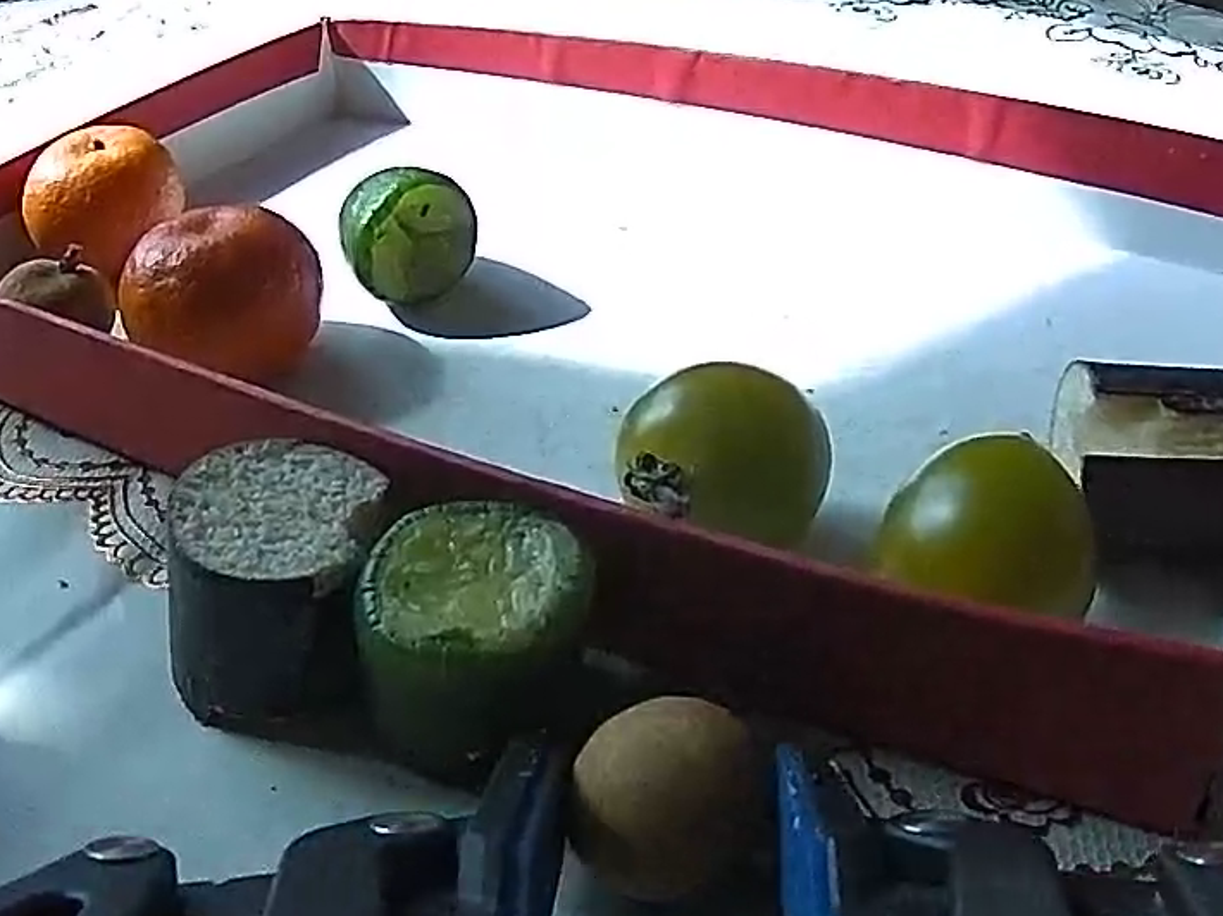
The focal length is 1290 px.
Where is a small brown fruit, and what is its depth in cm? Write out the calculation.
Pixel: (672, 772)
Opposite edges: (667, 698), (667, 901)
Apparent size = 901 − 698 = 203 px
Physical size ≈ 2.1 cm
Depth = focal length × physical size ÷ apparent size = 1290 × 2.1 ÷ 203 = 13.3 cm
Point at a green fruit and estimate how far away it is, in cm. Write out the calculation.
Pixel: (720, 446)
Opposite edges: (626, 415), (830, 478)
Apparent size = √((830 − 626)² + (478 − 415)²) = 214 px
Physical size ≈ 3.5 cm
Depth = focal length × physical size ÷ apparent size = 1290 × 3.5 ÷ 214 = 21.1 cm
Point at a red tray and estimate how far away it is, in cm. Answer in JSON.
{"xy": [1074, 710], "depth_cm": 16.3}
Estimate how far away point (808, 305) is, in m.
0.294
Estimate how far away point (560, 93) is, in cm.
37.4
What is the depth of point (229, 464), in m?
0.195
